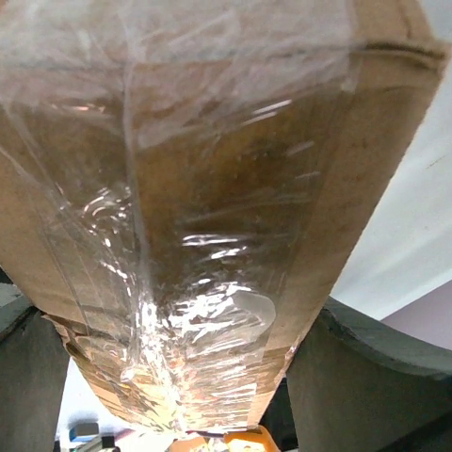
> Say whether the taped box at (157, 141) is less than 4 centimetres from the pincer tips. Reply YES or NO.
NO.
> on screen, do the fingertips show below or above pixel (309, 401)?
Above.
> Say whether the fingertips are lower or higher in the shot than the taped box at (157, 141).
Lower.
